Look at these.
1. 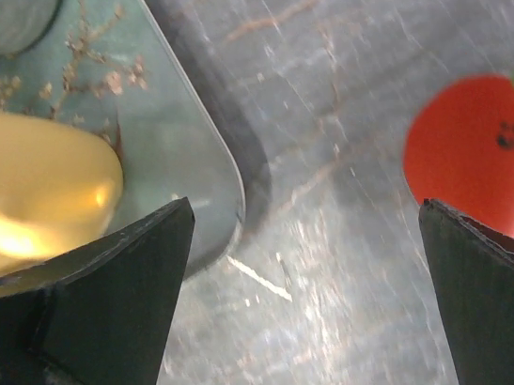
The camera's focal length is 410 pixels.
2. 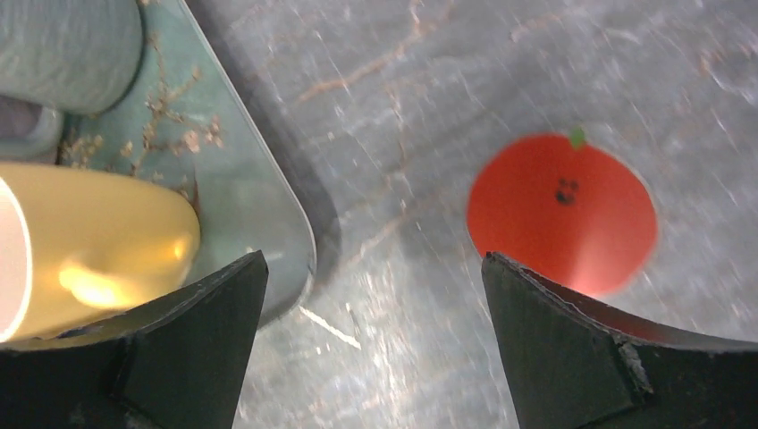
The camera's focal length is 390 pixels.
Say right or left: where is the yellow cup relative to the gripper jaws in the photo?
Left.
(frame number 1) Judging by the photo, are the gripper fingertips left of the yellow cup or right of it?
Right.
